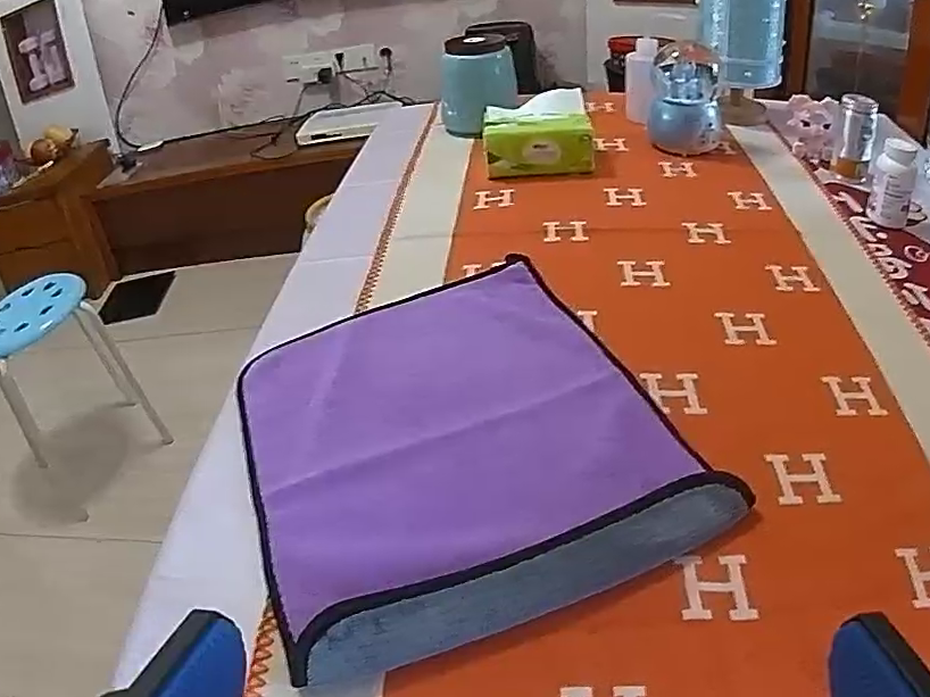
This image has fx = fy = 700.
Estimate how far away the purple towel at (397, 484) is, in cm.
50.3
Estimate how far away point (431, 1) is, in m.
2.079
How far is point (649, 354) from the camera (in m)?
0.567
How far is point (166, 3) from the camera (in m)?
1.932
